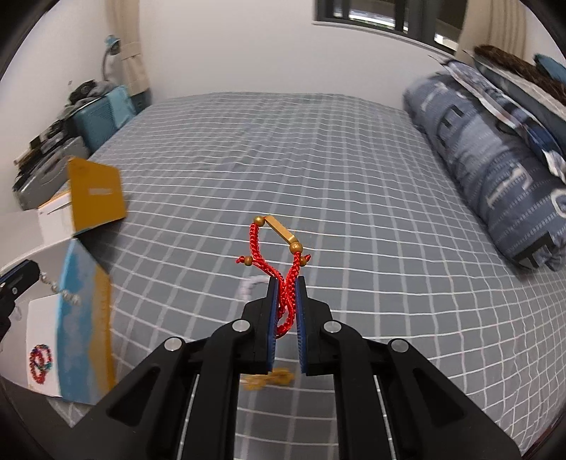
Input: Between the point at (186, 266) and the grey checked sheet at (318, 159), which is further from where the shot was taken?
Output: the grey checked sheet at (318, 159)
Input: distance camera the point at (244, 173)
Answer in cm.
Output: approximately 52.2 centimeters
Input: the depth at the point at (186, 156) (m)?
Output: approximately 0.597 meters
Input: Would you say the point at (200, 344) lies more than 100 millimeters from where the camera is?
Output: no
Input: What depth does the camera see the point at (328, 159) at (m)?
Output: approximately 0.585 meters
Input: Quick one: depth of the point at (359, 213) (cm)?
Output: approximately 42.8 centimeters
